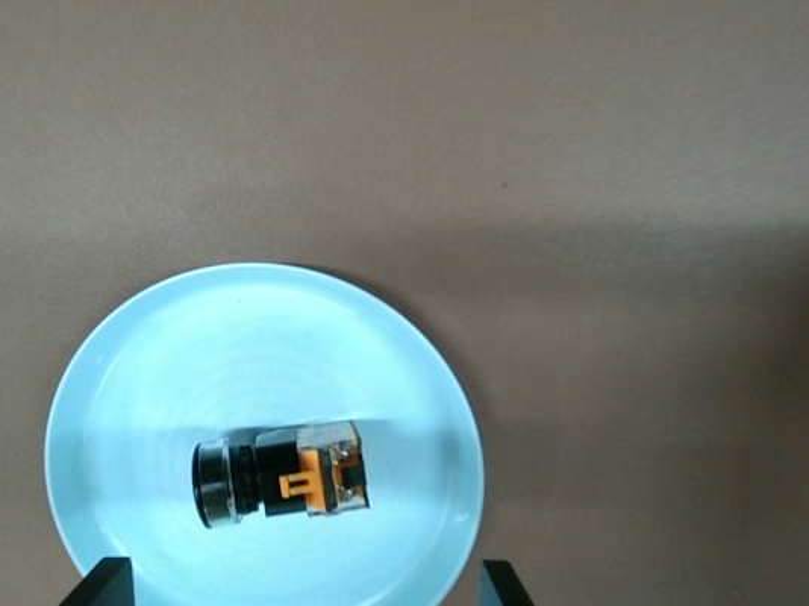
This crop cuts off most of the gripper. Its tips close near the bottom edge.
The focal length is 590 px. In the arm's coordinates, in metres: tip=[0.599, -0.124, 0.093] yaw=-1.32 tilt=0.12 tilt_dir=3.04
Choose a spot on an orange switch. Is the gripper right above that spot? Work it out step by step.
Orange switch: pixel (284, 479)
Spot straight below the gripper: (322, 499)
Error right in the picture ≈ -0.014 m
Error up in the picture ≈ 0.009 m
Picture right, in the arm's axes = (cos(yaw), sin(yaw)) = (cos(-1.32), sin(-1.32)) = (0.248, -0.969)
Picture up, in the arm's axes = (-sin(yaw), cos(yaw)) = (0.969, 0.248)
Move = error right × picture right + error up × picture up = -0.014 × (0.248, -0.969) + 0.009 × (0.969, 0.248) = (0.005, 0.016) m
New position = tip + move = (0.599, -0.124) + (0.005, 0.016) = (0.604, -0.108) m
Length of the move = √(0.005² + 0.016²) = 0.017 m
Lined up (within 0.02 m)? 0.017 < 0.02, so yes
